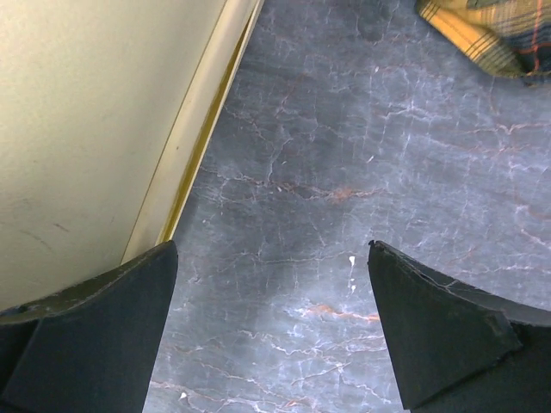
Robot, how far forward along the gripper's pointing direction is the yellow-and-black plaid cloth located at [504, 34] from your fingertips, in millimetres? No need to be exact.
Answer:
147
If you want to line up with the yellow-and-black plaid cloth, is it a left or a right move?
Answer:
right
